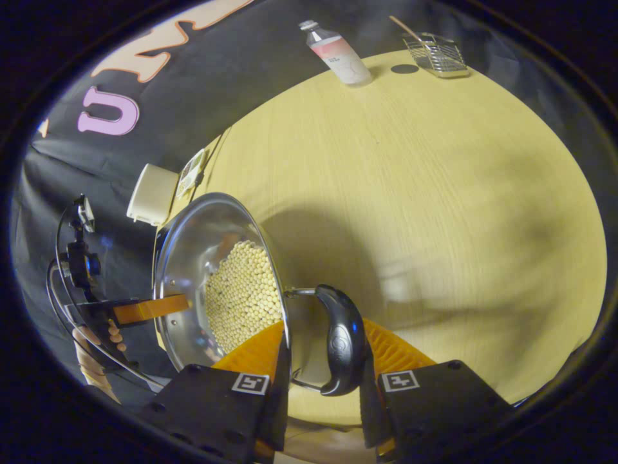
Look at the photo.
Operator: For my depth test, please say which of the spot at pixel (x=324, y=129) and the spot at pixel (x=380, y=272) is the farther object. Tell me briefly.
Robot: the spot at pixel (x=324, y=129)
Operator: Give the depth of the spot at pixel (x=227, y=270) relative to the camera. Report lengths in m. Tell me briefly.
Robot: Somewhere near 0.245 m.
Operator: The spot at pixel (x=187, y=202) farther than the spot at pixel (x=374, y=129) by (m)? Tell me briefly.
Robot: Around 0.300 m, I think.
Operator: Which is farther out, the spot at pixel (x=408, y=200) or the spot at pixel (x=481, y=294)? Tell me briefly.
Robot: The spot at pixel (x=408, y=200), I'd say.
